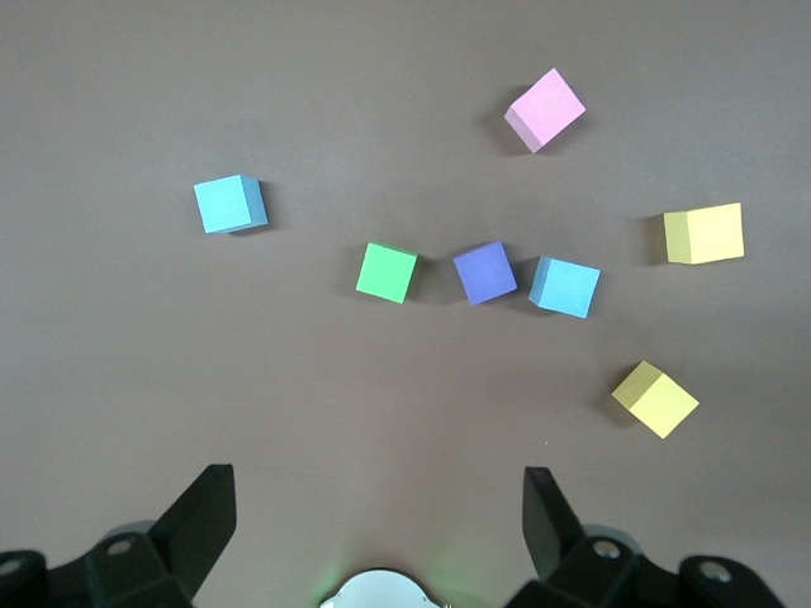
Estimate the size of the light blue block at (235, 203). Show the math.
True span: about 7.5 cm
Edges: (201, 211), (261, 197)
Apparent span = sqrt((261 - 201)^2 + (211 - 197)^2) = 62 px
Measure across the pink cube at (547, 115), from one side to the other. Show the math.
True span: about 5.9 cm
Edges: (527, 91), (560, 131)
Apparent span = sqrt((560 - 527)^2 + (131 - 91)^2) = 52 px
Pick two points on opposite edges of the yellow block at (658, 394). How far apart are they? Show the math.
True span: about 6.0 cm
Edges: (638, 417), (671, 380)
Apparent span = sqrt((671 - 638)^2 + (417 - 380)^2) = 50 px
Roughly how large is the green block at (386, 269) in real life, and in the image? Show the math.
True span: about 6.3 cm
Edges: (379, 297), (393, 247)
Apparent span = sqrt((393 - 379)^2 + (297 - 247)^2) = 52 px
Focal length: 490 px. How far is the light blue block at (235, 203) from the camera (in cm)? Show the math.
Distance = focal length * true span / apparent span = 490 * 7.5 / 62 = 59.3 cm
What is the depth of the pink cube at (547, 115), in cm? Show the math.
Distance = focal length * true span / apparent span = 490 * 5.9 / 52 = 55.6 cm
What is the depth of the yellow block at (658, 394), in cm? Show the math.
Distance = focal length * true span / apparent span = 490 * 6.0 / 50 = 58.8 cm
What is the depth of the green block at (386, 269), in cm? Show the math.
Distance = focal length * true span / apparent span = 490 * 6.3 / 52 = 59.4 cm
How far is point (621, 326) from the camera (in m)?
0.649
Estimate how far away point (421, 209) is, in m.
0.639
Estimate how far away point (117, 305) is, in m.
0.681
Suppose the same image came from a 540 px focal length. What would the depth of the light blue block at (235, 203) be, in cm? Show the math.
Distance = focal length * true span / apparent span = 540 * 7.5 / 62 = 65.3 cm
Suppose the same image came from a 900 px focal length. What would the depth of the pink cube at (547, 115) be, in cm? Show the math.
Distance = focal length * true span / apparent span = 900 * 5.9 / 52 = 102.1 cm
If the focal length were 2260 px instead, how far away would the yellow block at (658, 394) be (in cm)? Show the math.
Distance = focal length * true span / apparent span = 2260 * 6.0 / 50 = 271.2 cm
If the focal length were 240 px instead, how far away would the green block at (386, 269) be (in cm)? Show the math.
Distance = focal length * true span / apparent span = 240 * 6.3 / 52 = 29.1 cm
